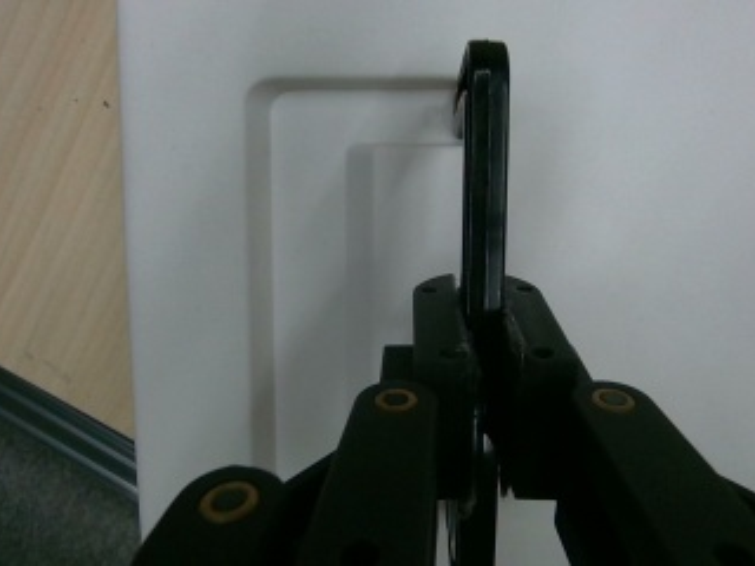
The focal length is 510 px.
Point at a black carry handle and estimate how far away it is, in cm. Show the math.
Pixel: (484, 76)
Edges: (482, 41), (482, 317)
Size in the image = 317 - 41 = 276 px
Real size ≈ 4.9 cm
Depth = focal length · real size / size in the image = 510 · 4.9 / 276 = 9.1 cm
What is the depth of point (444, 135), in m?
0.166
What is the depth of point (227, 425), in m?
0.177
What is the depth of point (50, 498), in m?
0.995
